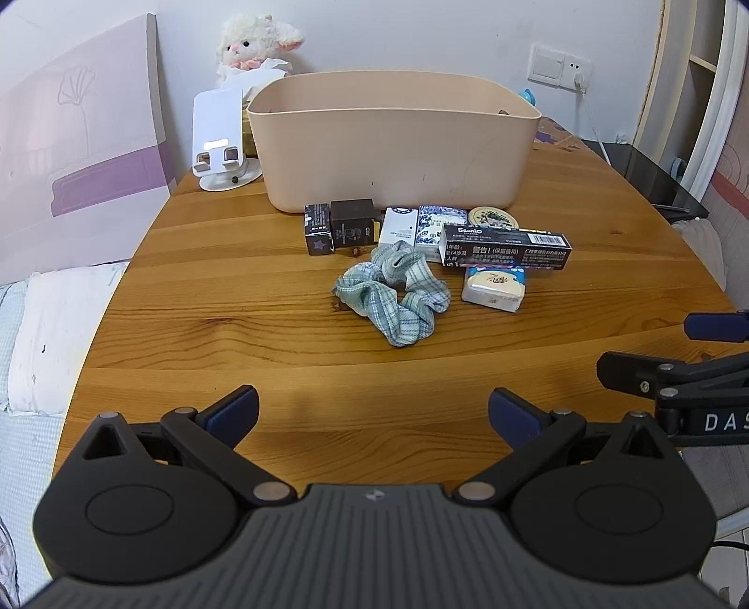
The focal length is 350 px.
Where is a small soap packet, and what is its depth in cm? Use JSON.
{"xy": [490, 286], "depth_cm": 26.1}
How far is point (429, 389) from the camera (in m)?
0.226
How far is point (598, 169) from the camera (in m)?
0.489
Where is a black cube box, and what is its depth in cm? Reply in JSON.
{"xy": [352, 219], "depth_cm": 30.1}
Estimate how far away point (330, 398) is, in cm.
22.1
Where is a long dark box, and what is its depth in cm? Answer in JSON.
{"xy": [464, 246], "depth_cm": 26.0}
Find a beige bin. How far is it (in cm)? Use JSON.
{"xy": [391, 138], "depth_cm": 28.1}
